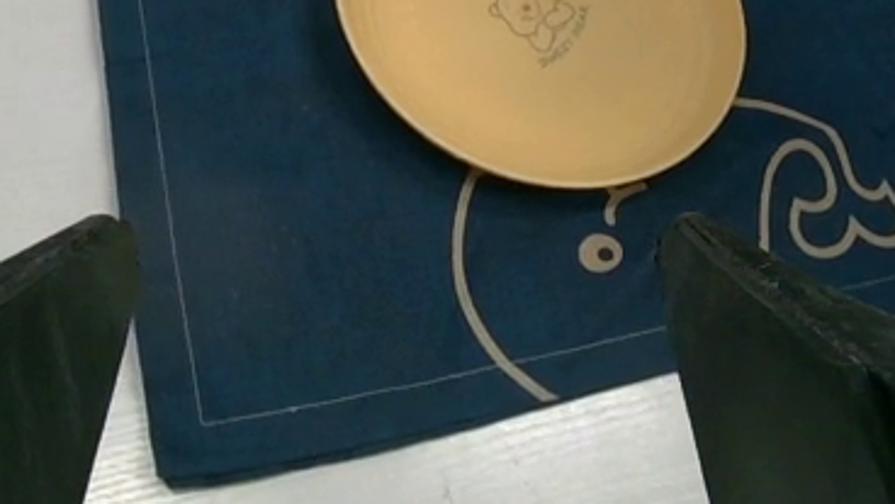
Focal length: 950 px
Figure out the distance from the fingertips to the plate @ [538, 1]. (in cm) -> 33.2 centimeters
